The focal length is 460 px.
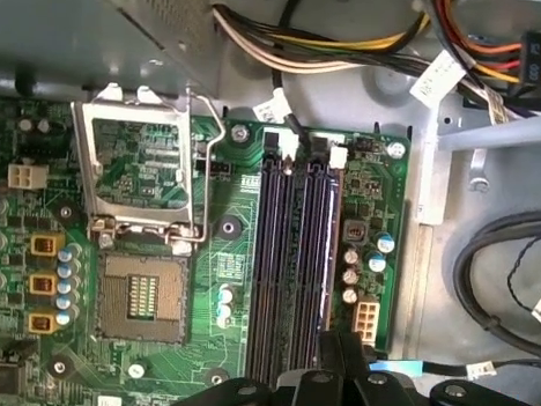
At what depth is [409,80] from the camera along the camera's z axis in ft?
0.71

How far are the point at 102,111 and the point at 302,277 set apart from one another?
11.0 cm

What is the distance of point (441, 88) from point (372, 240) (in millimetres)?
74

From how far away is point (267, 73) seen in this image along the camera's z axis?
8.63 inches

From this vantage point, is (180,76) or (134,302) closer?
(180,76)

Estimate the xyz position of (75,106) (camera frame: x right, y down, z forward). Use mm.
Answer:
(-77, -38, 189)

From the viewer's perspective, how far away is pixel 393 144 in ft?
0.68

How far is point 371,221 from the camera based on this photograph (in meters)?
0.21

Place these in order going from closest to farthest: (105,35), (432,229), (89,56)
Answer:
(105,35)
(89,56)
(432,229)

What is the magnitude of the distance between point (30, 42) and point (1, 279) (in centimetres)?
13.0

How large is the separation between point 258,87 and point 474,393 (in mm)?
163

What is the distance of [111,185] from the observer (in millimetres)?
216

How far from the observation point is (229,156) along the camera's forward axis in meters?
0.21

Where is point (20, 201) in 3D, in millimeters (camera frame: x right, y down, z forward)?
(-115, 0, 219)

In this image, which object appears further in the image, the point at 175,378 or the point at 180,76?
the point at 175,378

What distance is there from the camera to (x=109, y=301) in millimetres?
219

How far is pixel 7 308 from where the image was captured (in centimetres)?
22.4

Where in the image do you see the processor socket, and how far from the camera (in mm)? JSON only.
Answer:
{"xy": [146, 229], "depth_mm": 211}
